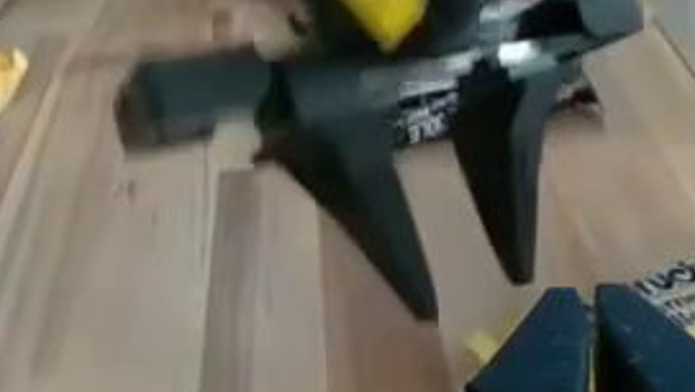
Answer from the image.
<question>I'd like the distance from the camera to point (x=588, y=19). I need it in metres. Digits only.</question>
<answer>0.282</answer>
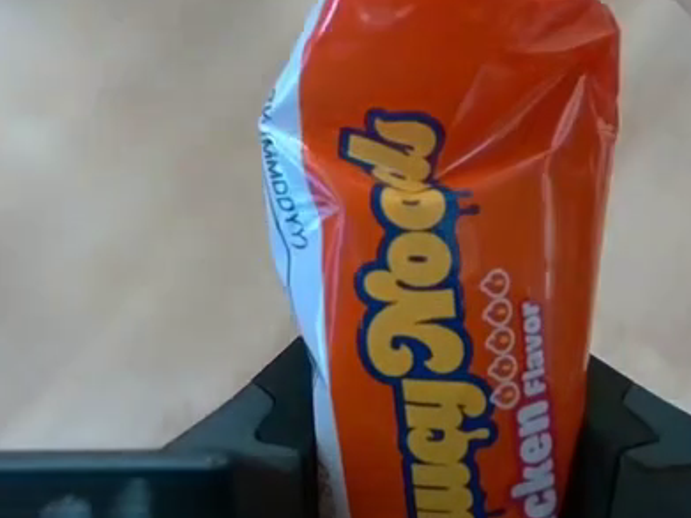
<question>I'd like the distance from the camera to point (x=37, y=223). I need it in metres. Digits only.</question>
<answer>0.266</answer>
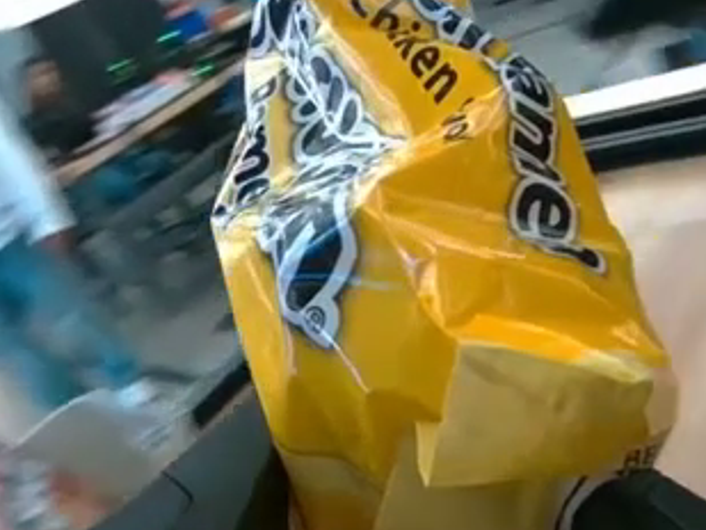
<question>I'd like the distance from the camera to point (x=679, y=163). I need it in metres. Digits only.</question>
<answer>0.534</answer>
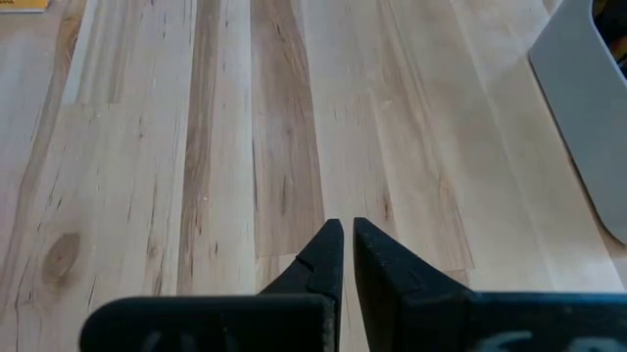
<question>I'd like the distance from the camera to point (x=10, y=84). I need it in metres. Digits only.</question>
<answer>0.224</answer>
